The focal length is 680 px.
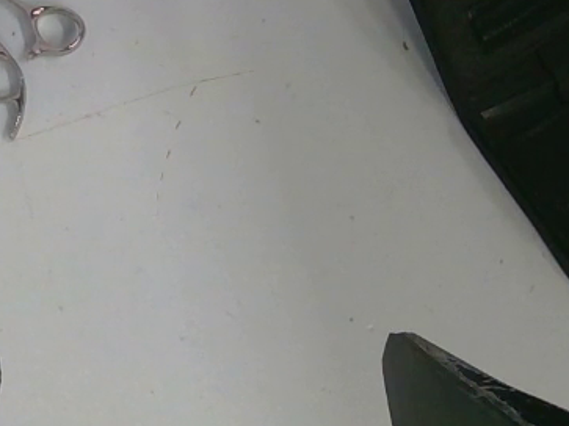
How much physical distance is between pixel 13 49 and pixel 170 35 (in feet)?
0.256

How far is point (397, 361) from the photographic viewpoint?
14.3 centimetres

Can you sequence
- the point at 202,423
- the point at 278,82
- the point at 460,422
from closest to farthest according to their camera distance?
the point at 460,422
the point at 202,423
the point at 278,82

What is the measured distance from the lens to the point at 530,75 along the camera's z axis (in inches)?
14.26

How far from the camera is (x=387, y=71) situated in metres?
0.358

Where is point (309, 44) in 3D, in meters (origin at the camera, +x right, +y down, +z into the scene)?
(0.011, -0.085, 0.354)

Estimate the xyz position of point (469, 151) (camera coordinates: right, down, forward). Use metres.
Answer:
(0.091, -0.030, 0.356)

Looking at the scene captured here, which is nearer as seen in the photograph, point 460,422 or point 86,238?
point 460,422

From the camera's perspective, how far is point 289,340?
31.9 centimetres

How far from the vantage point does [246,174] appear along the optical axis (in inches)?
13.12

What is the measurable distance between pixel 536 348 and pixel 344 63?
6.67 inches

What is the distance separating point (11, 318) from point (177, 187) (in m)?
0.100

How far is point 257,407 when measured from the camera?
1.016 ft

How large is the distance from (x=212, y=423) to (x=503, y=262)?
0.163 metres

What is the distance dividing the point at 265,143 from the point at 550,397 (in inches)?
7.25

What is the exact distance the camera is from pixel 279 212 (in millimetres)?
332

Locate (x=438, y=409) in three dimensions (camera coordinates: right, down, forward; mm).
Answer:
(26, 34, 119)

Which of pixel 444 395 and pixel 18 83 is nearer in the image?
pixel 444 395

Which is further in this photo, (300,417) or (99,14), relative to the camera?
(99,14)

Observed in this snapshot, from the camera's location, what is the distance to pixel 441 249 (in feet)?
1.123

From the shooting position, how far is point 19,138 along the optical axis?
0.317m

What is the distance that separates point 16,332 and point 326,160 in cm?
17.1

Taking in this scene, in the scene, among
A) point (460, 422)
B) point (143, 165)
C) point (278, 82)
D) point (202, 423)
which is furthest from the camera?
point (278, 82)
